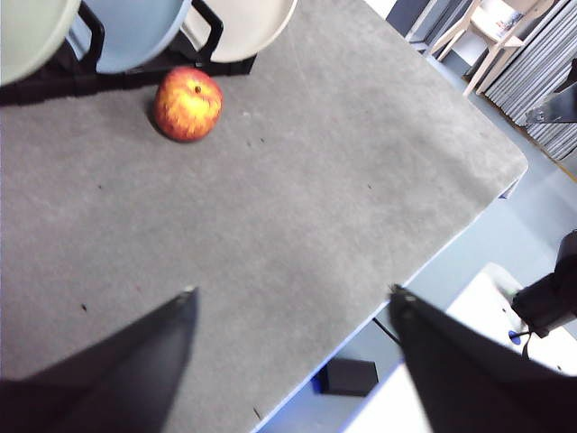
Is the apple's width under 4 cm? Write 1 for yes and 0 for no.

0

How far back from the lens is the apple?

42.5 cm

